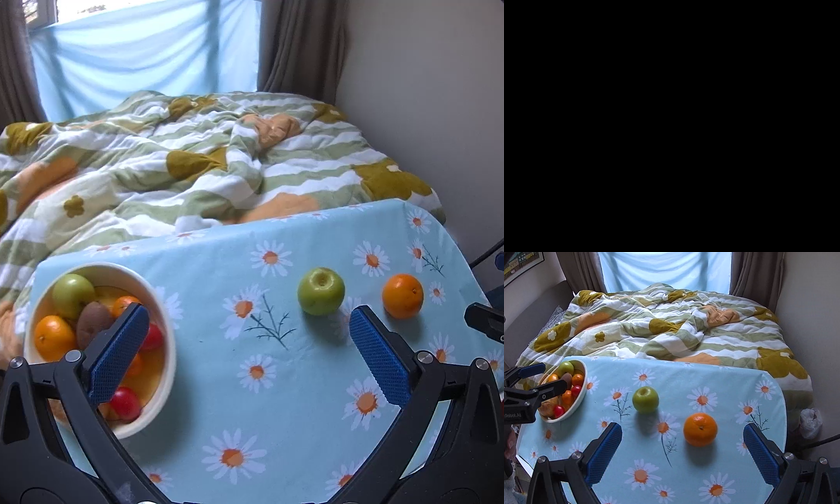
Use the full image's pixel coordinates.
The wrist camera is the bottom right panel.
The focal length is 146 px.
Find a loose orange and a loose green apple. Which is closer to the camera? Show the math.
Loose orange: pixel (699, 430), depth ≈ 21.9 cm
Loose green apple: pixel (645, 399), depth ≈ 25.1 cm
Depths: 21.9 < 25.1
Closer to the camera: loose orange
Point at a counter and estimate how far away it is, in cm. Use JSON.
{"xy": [729, 501], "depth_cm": 18.1}
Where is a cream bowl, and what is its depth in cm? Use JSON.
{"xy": [582, 389], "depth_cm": 28.1}
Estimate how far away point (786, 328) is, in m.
0.83
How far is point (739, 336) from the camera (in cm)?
69.6
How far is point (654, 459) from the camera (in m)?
0.23
